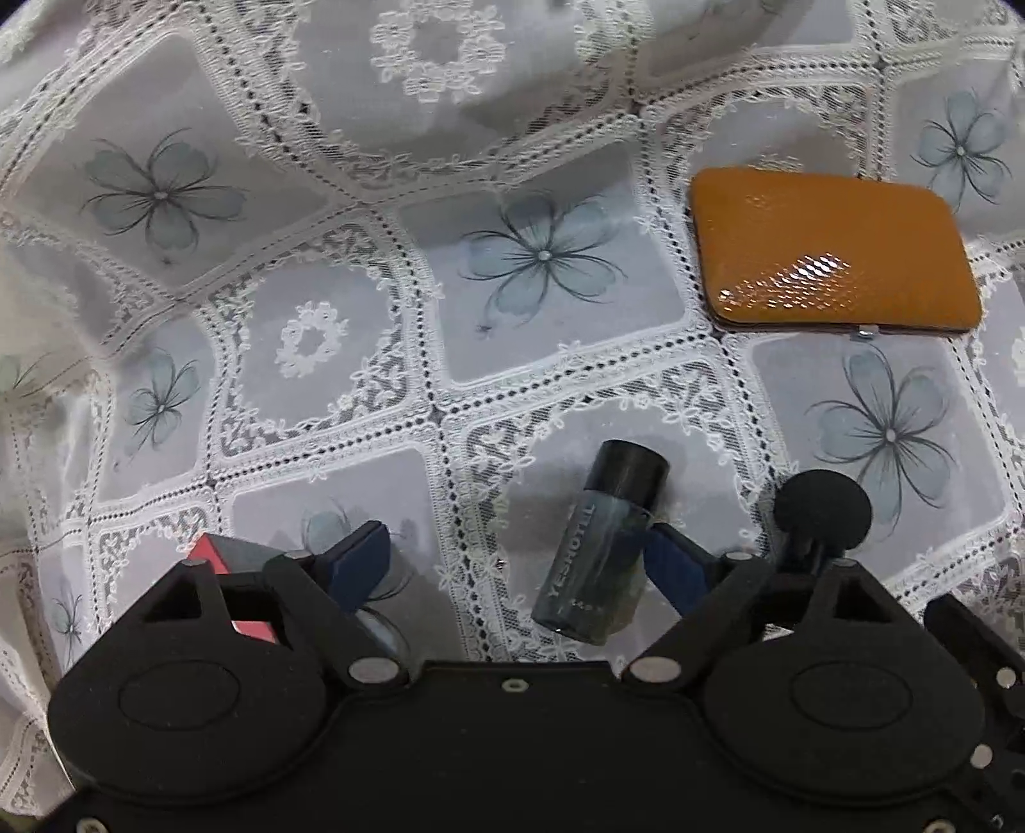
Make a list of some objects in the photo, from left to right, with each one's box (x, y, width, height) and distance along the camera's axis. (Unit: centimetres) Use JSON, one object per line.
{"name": "small black bottle", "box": [532, 440, 137, 205], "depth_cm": 13.1}
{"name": "brown leather case", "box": [691, 168, 290, 163], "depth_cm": 16.7}
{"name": "black round-headed object", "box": [774, 470, 99, 80], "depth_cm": 12.5}

